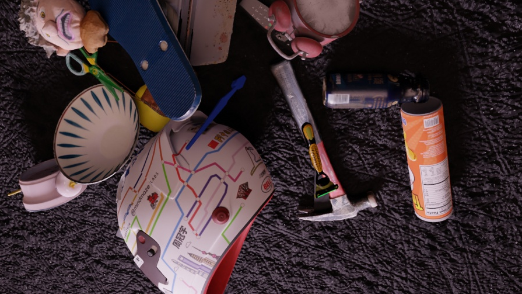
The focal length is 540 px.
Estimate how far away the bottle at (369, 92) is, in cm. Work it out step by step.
Edges: (322, 90), (429, 90)
Physical size parallel to the image plane ~ 16.9 cm
Size in pixels = 429 - 322 = 107 px
Distance from the camera = focal length * physical size / size in pixels = 540 * 16.9 / 107 = 85.3 cm
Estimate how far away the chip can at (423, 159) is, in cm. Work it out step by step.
Edges: (420, 102), (433, 222)
Physical size parallel to the image plane ~ 19.9 cm
Size in pixels = sqrt((433 - 420)**2 + (222 - 102)**2) = 121 px
Distance from the camera = focal length * physical size / size in pixels = 540 * 19.9 / 121 = 88.8 cm
